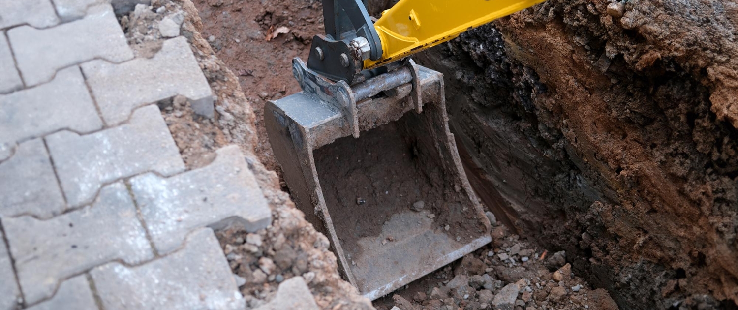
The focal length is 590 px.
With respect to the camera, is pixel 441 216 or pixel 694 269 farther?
pixel 441 216

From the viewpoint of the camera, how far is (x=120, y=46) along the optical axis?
239 centimetres

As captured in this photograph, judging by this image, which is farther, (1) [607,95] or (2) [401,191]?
(2) [401,191]

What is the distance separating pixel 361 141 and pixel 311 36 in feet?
4.29

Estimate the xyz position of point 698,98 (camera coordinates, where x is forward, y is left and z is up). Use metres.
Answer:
(2.76, -1.54, 0.27)

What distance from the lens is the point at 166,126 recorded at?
7.09ft

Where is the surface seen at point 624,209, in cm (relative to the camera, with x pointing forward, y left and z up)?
(323, -140, -30)

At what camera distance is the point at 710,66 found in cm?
264

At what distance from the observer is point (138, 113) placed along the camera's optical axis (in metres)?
2.19

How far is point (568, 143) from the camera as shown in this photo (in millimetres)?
3521

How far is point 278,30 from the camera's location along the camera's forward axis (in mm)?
4910

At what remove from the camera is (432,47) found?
4312 millimetres

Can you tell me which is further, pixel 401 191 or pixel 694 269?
pixel 401 191

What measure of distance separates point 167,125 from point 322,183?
182cm

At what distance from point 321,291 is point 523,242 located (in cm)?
229

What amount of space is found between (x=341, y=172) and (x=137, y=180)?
6.71ft

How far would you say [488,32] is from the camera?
3895 millimetres

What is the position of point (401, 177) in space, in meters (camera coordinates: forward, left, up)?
(4.11, -0.23, -0.16)

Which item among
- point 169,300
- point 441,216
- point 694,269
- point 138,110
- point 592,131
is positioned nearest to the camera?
point 169,300

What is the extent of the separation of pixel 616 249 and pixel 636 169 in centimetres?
50

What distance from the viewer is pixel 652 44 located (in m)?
2.83

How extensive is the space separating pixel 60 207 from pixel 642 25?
8.59ft

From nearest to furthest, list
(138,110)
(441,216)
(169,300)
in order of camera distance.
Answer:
(169,300) < (138,110) < (441,216)
